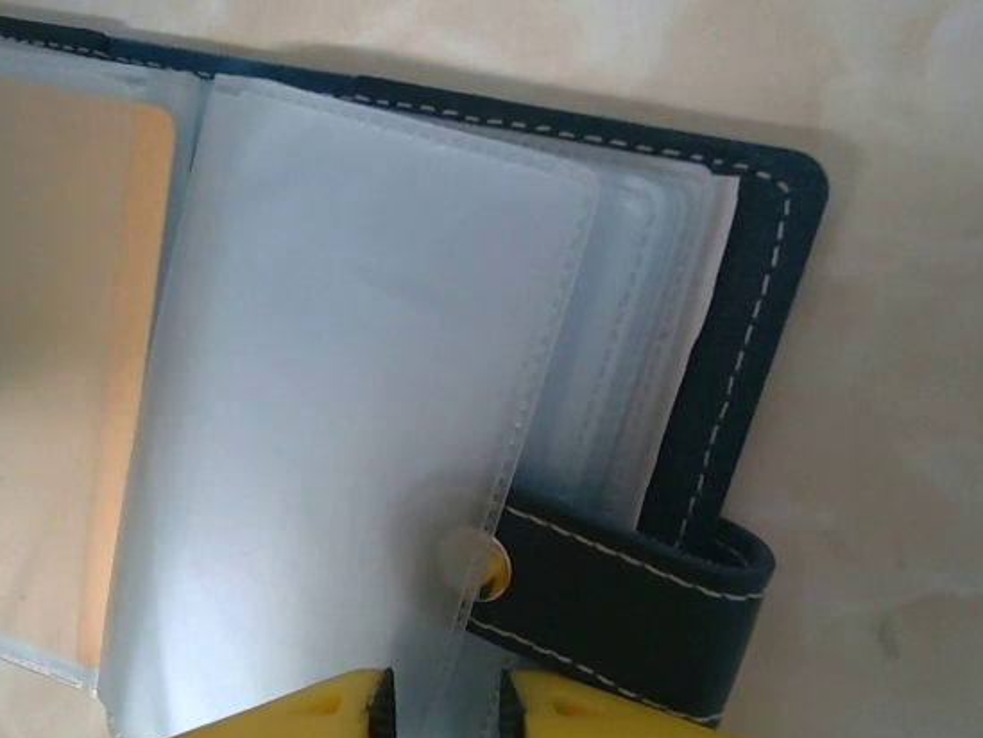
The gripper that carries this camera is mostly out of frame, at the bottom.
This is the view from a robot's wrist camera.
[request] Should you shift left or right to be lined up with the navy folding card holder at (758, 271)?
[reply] right
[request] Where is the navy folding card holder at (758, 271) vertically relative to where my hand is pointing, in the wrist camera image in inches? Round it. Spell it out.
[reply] up: two inches
